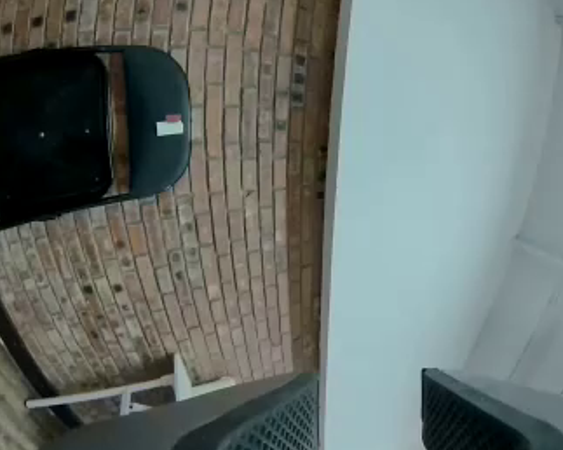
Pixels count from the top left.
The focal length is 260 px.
- distance from the point at (284, 44) to the point at (516, 156) (centimeters): 144.6
- distance camera to the point at (316, 321) (centimeters): 127.6
- the point at (267, 133) observed depth (centimeters): 92.2
- the point at (516, 156) camera range (centimeters): 115.4
- depth at the point at (332, 37) (centimeters): 85.2
- camera depth of the point at (370, 56) (centimeters): 77.3
- the point at (274, 150) depth value (centimeters): 94.9
